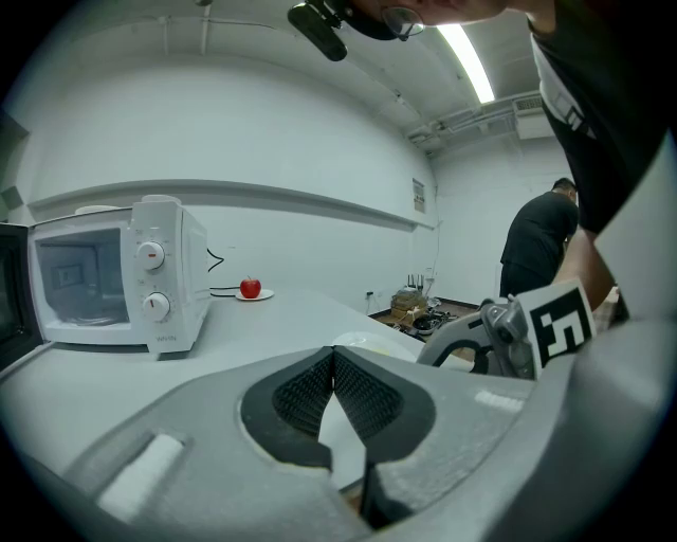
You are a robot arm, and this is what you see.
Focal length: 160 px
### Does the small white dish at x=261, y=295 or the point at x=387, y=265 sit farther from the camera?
Depth comparison of the small white dish at x=261, y=295 and the point at x=387, y=265: the farther is the point at x=387, y=265.

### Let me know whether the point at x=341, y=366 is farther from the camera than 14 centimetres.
no

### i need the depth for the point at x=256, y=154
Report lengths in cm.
The estimated depth of the point at x=256, y=154 from the camera is 108.5 centimetres.

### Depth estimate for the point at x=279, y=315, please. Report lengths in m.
The point at x=279, y=315 has a depth from the camera of 0.429 metres.

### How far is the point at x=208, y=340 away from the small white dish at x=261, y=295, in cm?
From the point at x=208, y=340 to the small white dish at x=261, y=295 it is 32.9 centimetres.

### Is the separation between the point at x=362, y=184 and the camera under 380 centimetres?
yes

